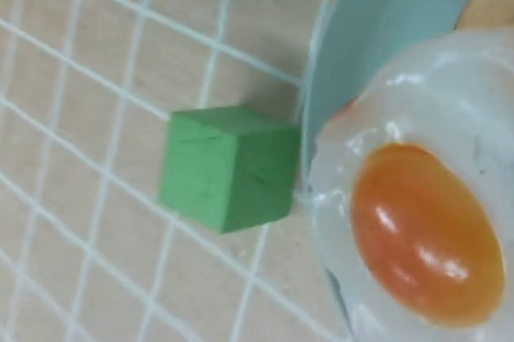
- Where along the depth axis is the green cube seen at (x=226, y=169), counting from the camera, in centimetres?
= 24.2
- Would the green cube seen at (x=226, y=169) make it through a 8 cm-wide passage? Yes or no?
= yes
